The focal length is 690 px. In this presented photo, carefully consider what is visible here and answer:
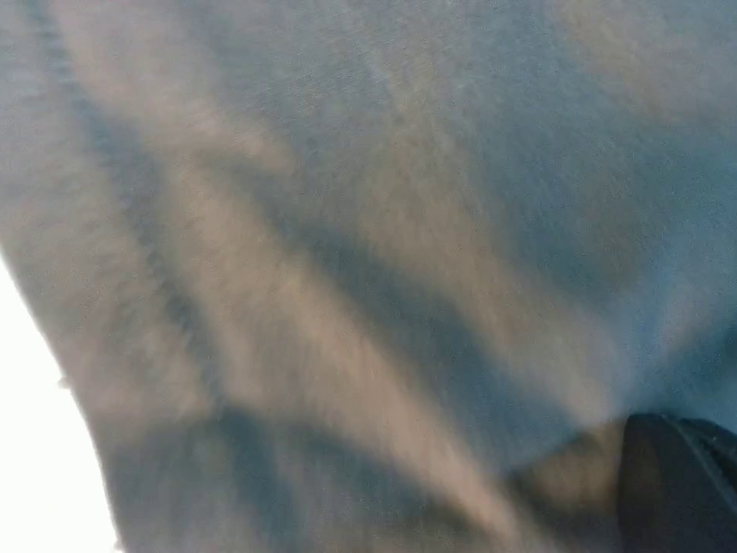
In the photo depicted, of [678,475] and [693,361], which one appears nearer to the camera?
[678,475]

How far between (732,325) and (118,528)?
0.12 meters

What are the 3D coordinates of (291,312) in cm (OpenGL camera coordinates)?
(-1.4, -0.7, -12.9)

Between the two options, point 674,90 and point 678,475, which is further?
point 674,90

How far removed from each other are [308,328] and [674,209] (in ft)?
0.23

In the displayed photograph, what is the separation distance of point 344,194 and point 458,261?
0.079 ft

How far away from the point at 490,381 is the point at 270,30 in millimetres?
73

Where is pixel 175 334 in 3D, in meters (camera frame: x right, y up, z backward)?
(-0.034, -0.010, -0.125)

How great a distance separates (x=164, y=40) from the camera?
11.3 cm

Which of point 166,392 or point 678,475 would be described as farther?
point 166,392

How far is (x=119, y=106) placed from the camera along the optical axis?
11.6 cm

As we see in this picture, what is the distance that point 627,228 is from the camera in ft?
0.41

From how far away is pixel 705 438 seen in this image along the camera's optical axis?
102mm

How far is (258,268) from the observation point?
0.13 m

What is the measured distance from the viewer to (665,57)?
0.398 feet

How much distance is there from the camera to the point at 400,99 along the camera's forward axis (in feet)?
0.39

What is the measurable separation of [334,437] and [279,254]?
0.04m

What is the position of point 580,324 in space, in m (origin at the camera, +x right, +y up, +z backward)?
(0.040, -0.009, -0.128)

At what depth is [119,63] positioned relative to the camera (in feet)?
0.37

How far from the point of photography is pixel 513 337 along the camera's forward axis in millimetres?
128

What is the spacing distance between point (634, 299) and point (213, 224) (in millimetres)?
78
